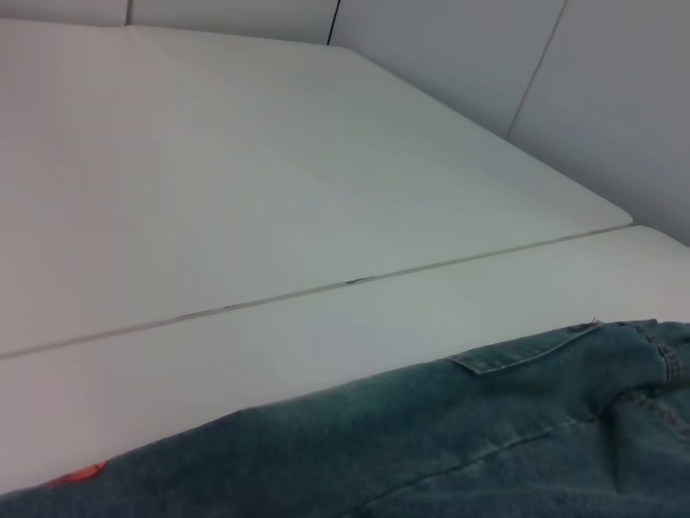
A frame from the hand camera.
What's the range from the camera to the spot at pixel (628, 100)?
approximately 83.8 cm
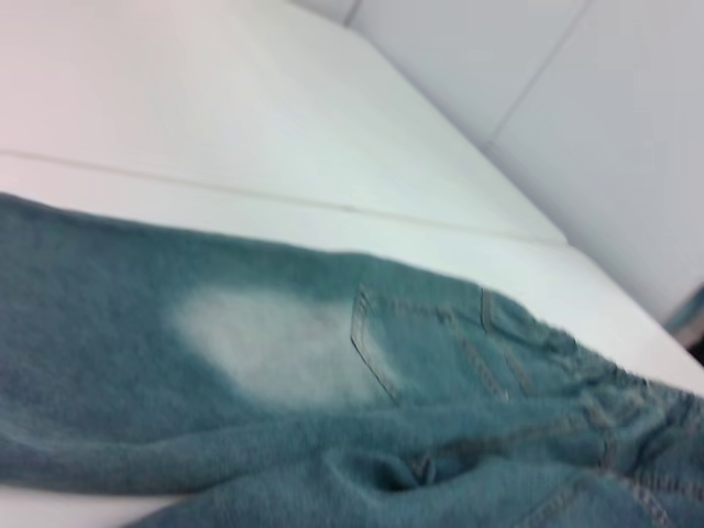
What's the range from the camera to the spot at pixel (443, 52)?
approximately 118.3 cm
